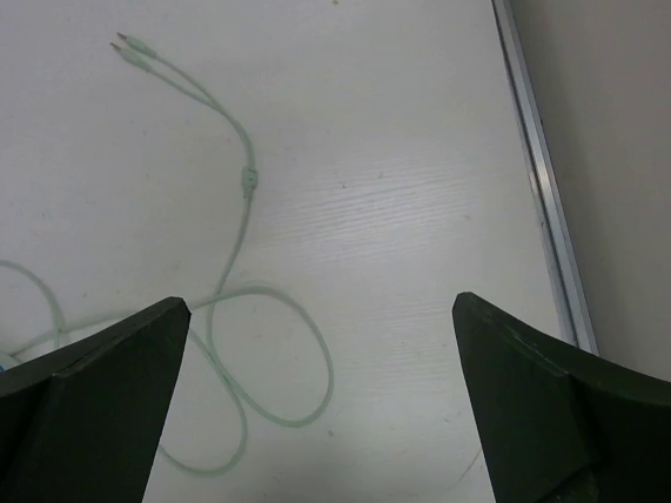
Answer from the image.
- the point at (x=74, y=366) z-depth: 8.9 cm
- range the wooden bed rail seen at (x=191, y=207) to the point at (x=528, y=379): no wooden bed rail visible
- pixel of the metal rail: (x=539, y=169)
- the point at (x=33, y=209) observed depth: 45.4 cm
